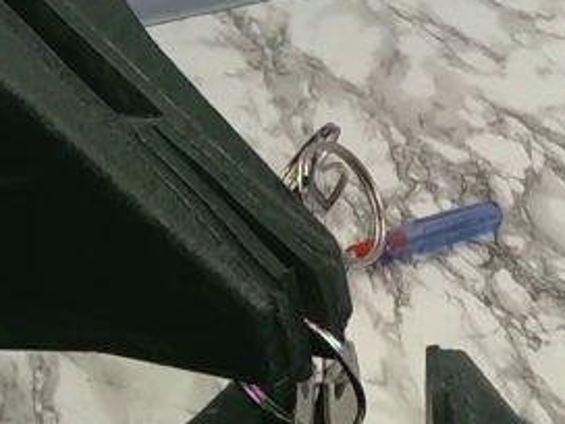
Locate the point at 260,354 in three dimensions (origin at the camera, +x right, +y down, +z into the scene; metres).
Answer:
(-0.002, 0.017, 0.096)

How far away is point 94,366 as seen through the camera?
48.2cm

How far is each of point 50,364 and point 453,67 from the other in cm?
42.5

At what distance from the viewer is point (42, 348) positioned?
11.5cm

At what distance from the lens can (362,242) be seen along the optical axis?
53.6cm

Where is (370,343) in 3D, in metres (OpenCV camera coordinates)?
(0.055, 0.082, 0.499)

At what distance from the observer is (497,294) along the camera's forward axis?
1.741 ft

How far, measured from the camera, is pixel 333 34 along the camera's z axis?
2.429 ft

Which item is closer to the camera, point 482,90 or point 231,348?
point 231,348

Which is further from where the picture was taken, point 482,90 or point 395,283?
point 482,90

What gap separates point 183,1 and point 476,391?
0.737 m

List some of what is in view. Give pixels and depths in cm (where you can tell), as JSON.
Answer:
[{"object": "slim blue-and-red screwdriver", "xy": [424, 233], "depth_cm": 54.6}, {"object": "thin grey metal keyring", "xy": [327, 169]}]

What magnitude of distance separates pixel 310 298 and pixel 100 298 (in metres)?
0.027

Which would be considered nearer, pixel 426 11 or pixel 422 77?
pixel 422 77

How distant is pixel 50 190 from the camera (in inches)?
4.00

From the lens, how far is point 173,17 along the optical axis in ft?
2.456

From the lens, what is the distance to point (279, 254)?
0.103m

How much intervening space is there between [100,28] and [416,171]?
521 millimetres
